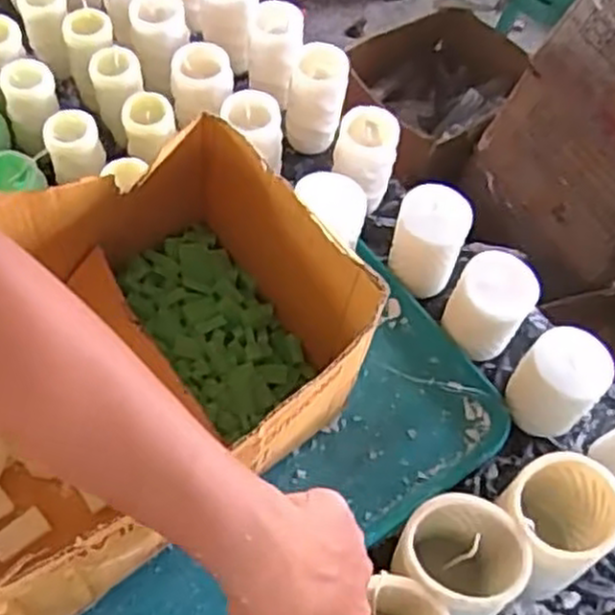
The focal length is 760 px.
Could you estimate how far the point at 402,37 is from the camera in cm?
161.5

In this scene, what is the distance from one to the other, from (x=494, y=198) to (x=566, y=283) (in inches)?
7.98

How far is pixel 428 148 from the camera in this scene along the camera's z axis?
142.3 centimetres

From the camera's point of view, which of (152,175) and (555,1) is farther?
(555,1)

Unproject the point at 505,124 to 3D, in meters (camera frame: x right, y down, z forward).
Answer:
(0.357, -0.331, 1.370)

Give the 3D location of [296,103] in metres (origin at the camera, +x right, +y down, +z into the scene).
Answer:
(-0.012, -0.214, 0.791)

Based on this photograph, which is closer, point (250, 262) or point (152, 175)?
point (152, 175)

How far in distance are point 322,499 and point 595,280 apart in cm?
103.8

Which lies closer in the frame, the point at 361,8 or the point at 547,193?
the point at 547,193

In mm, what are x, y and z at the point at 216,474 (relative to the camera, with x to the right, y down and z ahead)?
(-46, 83, 380)

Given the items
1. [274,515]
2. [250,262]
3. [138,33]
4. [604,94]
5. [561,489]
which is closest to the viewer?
[274,515]

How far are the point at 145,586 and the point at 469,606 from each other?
9.98 inches

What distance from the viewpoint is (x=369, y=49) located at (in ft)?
5.353

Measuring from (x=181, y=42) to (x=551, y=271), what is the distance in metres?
0.869

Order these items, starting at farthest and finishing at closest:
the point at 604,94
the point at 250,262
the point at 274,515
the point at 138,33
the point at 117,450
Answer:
1. the point at 604,94
2. the point at 138,33
3. the point at 250,262
4. the point at 274,515
5. the point at 117,450

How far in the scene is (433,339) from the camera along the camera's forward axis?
738 millimetres

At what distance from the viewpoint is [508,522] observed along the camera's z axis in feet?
1.846

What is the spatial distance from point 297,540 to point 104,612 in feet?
0.906

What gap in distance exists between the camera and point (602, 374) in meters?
0.637

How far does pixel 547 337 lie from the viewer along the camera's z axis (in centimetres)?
65.6

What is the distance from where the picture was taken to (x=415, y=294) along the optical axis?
758mm

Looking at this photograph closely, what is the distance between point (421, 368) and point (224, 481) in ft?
1.249

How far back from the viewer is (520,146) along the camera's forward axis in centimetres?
136.4
